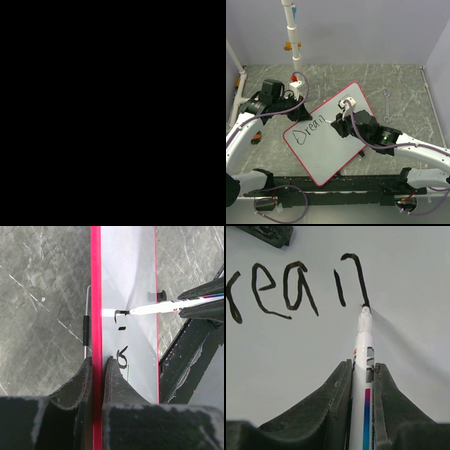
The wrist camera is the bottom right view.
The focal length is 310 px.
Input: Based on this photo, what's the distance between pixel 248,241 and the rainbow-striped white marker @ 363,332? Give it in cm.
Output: 8.7 cm
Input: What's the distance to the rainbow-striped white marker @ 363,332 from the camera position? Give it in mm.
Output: 164 mm
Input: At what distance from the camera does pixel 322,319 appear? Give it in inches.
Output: 7.7 in
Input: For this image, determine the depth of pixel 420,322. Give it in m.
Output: 0.181 m
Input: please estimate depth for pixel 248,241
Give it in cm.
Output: 18.7 cm
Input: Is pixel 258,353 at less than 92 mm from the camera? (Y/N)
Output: N
